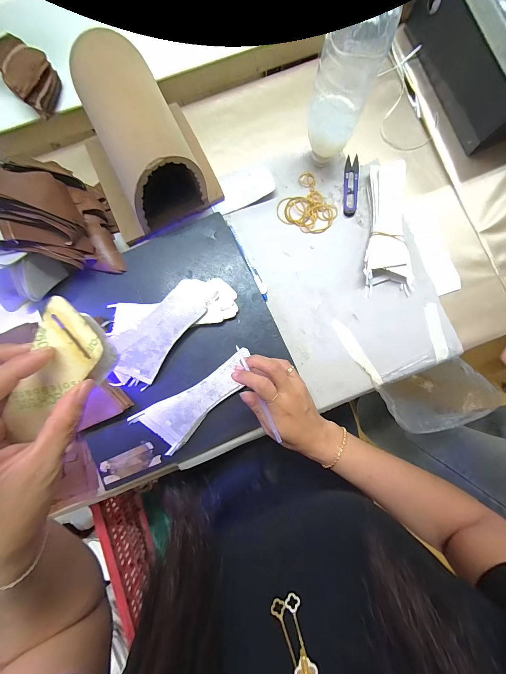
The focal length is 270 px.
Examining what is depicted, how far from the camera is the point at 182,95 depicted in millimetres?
431

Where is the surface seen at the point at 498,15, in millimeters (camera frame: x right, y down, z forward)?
(305, -400, 339)

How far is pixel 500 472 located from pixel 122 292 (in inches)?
28.03

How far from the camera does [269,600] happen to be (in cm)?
18.4

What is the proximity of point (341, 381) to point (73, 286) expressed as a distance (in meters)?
0.415

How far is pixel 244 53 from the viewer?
0.431 m

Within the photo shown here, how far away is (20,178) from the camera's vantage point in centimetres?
32.5

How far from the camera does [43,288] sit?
1.214 feet

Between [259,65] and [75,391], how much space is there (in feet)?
1.844

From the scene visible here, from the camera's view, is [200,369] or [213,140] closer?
[200,369]

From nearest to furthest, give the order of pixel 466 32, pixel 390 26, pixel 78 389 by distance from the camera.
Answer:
pixel 78 389 → pixel 390 26 → pixel 466 32

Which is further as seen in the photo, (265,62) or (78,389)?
(265,62)

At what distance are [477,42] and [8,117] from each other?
0.690 metres

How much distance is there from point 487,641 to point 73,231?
51.0cm

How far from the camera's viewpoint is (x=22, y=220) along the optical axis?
33.0 cm

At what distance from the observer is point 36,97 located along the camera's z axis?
0.384 meters

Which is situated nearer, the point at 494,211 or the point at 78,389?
the point at 78,389

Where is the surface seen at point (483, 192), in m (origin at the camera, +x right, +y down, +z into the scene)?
(0.367, -0.230, 0.436)

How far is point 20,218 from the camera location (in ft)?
1.079

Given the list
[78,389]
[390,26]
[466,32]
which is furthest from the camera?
[466,32]

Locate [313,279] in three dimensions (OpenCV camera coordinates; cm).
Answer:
(9.3, -8.9, 41.9)

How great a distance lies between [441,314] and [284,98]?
0.425 metres

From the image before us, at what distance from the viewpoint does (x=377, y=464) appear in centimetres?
33.0
